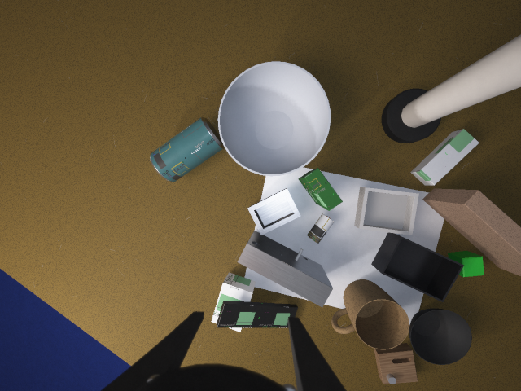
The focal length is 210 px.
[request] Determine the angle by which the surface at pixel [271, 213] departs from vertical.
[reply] 90°
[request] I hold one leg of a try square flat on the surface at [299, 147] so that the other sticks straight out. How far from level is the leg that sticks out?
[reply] 46°
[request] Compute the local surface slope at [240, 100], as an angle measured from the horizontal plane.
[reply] 59°
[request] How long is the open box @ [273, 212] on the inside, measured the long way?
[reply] 62 millimeters
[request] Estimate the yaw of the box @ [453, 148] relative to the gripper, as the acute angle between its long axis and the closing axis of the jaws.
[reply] 49°
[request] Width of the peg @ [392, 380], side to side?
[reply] 14 millimeters
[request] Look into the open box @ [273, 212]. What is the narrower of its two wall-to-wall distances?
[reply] 38 millimeters
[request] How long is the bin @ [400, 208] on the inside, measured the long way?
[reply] 78 millimeters
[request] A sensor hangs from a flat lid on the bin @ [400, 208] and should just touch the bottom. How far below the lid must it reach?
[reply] 20 millimeters
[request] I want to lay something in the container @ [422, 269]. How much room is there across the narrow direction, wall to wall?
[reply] 65 millimeters
